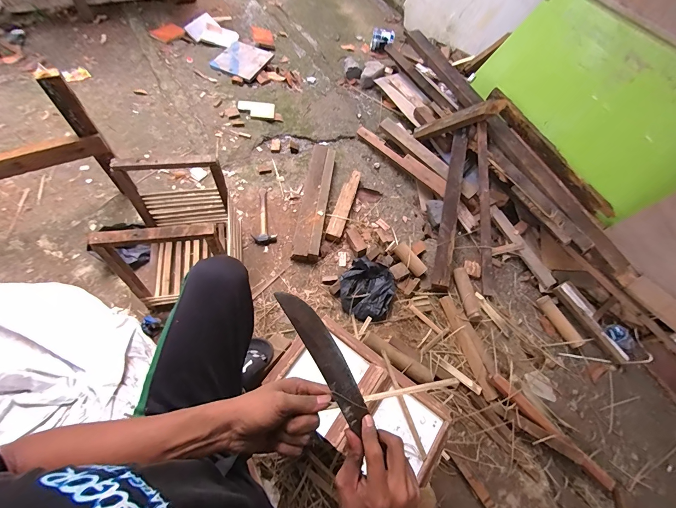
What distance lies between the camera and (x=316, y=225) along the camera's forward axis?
1.167 meters

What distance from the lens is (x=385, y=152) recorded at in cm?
139.4

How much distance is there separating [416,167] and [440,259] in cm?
46.6

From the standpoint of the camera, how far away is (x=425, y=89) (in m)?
1.556

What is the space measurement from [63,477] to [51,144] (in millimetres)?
1119

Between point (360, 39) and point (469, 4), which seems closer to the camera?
point (469, 4)

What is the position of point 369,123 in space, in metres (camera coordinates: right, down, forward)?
(0.161, -0.665, 1.594)

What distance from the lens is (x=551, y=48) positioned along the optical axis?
137.1cm

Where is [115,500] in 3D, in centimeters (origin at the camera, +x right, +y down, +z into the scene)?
(-15.2, 16.8, 21.3)

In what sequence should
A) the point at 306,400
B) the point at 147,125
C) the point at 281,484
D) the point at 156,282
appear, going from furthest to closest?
the point at 147,125, the point at 156,282, the point at 281,484, the point at 306,400

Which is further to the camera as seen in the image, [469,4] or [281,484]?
[469,4]

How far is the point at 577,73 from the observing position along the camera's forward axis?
132.4 cm

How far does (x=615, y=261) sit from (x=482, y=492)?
854 mm

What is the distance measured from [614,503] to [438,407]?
2.238 ft

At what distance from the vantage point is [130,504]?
0.217 meters

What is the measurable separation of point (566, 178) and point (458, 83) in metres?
0.611

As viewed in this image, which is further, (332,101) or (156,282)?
(332,101)

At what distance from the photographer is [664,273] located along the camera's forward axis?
107.6 cm

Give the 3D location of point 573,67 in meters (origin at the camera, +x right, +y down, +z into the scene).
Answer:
(1.009, -0.796, 1.331)

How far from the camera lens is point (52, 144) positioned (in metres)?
0.957

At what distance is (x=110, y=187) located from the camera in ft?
4.017

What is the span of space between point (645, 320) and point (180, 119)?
199.2 cm

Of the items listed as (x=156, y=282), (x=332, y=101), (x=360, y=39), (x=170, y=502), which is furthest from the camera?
(x=360, y=39)
